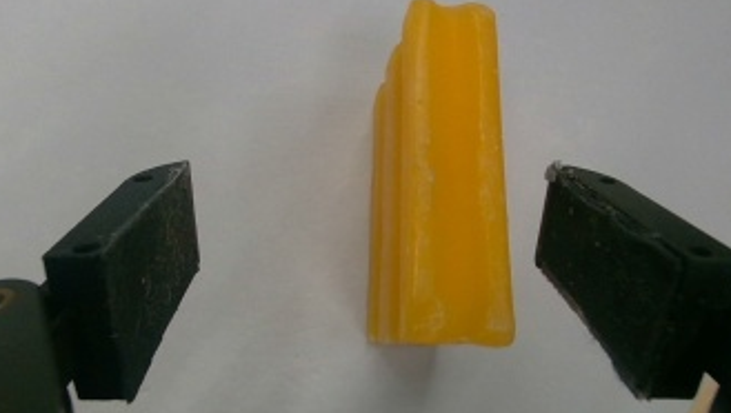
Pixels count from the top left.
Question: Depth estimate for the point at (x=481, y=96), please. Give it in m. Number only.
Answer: 0.147

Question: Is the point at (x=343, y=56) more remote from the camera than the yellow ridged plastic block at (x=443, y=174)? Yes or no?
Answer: yes

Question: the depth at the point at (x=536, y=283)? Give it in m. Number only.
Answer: 0.206

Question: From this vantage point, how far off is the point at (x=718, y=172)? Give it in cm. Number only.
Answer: 23.5

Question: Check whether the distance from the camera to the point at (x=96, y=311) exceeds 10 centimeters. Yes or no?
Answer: no

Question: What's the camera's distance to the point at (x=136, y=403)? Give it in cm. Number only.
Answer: 17.0

